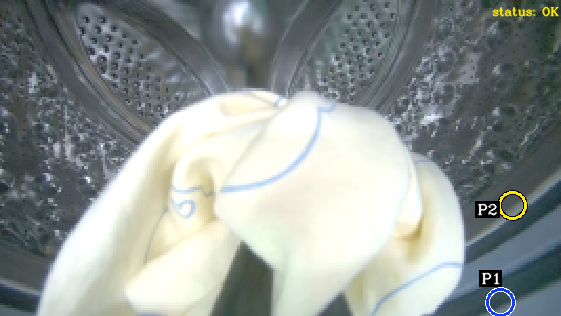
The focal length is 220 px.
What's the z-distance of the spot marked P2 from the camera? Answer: About 0.117 metres
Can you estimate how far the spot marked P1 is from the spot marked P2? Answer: About 0.053 metres
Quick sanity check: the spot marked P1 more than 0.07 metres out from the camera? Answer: Yes
